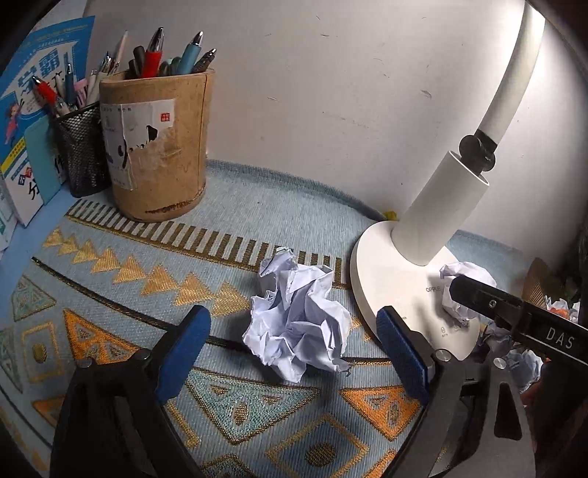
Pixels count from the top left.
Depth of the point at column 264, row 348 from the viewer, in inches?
Approx. 3.9 in.
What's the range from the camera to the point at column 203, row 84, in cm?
Approx. 11.7 cm.
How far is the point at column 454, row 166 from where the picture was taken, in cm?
Approx. 12.9 cm.
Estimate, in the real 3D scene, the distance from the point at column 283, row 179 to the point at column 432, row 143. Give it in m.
Approx. 0.166 m.
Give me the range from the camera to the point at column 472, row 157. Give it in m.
Approx. 0.118 m.
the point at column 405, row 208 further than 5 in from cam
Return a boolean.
True
